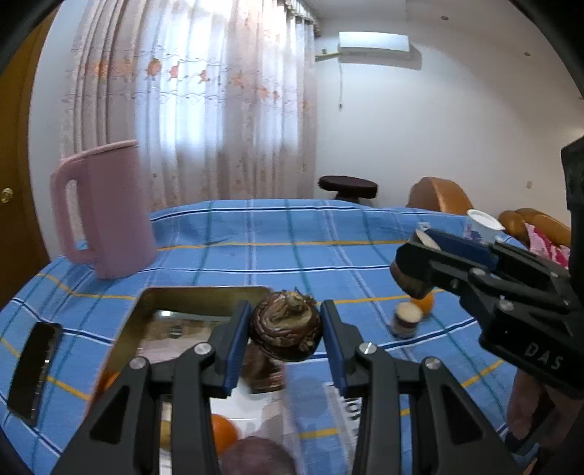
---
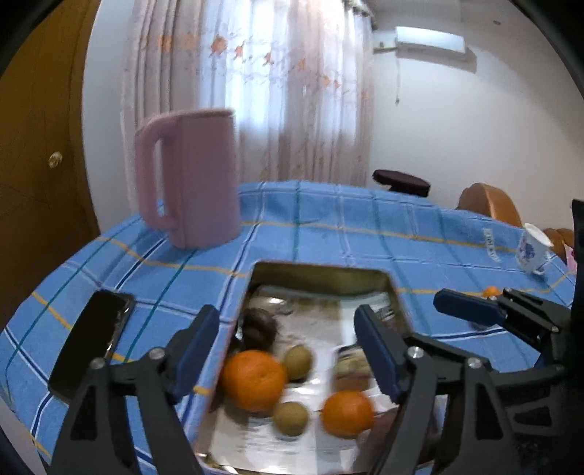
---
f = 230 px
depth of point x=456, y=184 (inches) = 74
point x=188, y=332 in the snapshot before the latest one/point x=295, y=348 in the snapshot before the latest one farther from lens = point x=188, y=332 in the snapshot before the latest one
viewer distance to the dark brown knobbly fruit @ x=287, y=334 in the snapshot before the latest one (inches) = 4
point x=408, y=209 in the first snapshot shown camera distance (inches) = 18
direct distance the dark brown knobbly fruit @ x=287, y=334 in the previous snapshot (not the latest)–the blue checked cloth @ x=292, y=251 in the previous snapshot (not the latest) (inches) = 11
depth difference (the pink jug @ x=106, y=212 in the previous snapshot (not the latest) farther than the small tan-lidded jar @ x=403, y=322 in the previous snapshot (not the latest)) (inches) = 2
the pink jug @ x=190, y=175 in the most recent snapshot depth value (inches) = 11
